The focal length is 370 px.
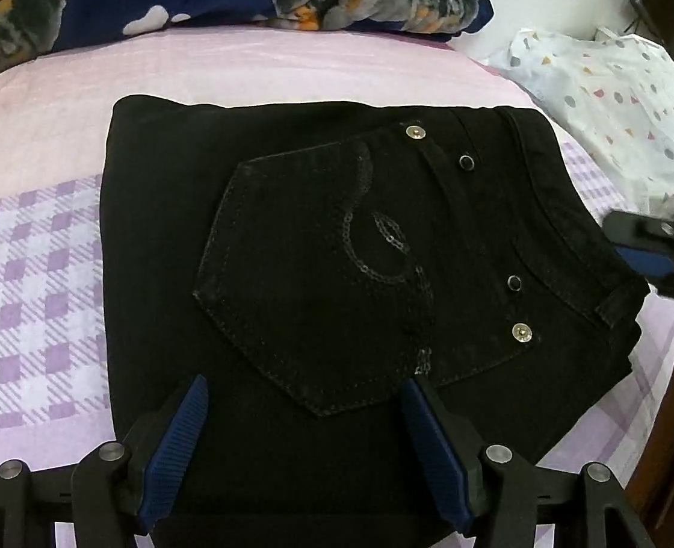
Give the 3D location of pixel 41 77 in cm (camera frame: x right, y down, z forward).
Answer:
(-26.5, -18.5, 22.3)

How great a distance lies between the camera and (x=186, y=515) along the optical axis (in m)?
0.09

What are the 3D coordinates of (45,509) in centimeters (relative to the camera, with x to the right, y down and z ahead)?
(-6.2, 5.2, 4.9)

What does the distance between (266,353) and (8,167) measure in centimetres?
21.5

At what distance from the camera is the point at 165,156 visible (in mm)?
144

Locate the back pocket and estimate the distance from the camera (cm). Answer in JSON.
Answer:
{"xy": [319, 282], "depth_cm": 13.6}

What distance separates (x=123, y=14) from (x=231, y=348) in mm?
355

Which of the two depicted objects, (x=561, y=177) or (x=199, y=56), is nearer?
(x=561, y=177)

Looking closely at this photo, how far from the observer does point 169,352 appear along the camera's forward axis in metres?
0.12

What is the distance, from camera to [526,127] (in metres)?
0.19

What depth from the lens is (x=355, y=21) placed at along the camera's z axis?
0.41 metres

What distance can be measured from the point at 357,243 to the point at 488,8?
609 millimetres

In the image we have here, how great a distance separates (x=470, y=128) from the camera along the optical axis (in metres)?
0.18

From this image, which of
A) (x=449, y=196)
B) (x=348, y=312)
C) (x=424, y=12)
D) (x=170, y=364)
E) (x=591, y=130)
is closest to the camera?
(x=170, y=364)

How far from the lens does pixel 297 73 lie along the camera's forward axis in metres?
0.30

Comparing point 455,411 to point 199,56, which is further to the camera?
point 199,56

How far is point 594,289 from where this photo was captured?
17.0cm

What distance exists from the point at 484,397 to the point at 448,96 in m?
0.35
